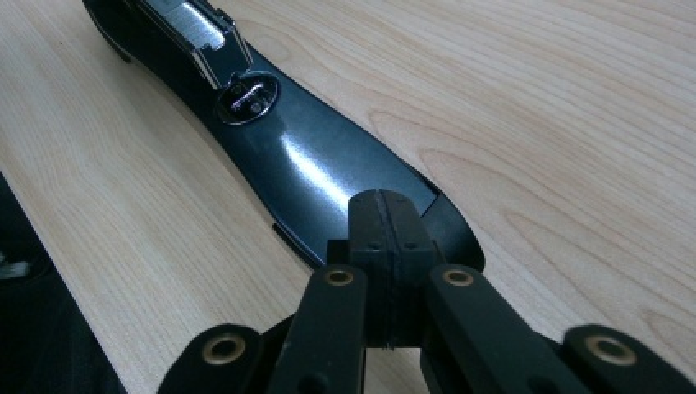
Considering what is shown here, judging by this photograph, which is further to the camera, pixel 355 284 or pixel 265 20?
pixel 265 20

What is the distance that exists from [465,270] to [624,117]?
119mm

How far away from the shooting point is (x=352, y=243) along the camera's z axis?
0.08 m

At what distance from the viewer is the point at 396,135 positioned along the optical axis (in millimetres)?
148

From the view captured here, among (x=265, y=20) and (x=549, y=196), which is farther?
(x=265, y=20)

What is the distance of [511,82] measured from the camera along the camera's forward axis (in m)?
0.15

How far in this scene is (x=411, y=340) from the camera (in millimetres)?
75

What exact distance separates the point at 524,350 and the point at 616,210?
0.10m

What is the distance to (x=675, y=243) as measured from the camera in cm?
11.7

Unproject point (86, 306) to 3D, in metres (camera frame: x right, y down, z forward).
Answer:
(-0.097, 0.041, 0.132)

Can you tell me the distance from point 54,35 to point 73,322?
17.0 cm

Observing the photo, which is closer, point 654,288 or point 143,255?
point 654,288

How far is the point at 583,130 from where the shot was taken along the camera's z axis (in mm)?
139

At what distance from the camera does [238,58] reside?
0.423 feet

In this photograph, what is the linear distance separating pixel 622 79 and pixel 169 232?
19.5cm

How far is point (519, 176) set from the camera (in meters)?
0.13

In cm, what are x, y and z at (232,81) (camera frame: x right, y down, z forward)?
(-4.5, -4.5, 13.8)

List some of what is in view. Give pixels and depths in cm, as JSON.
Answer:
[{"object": "metal anvil", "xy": [245, 97], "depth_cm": 14.3}]
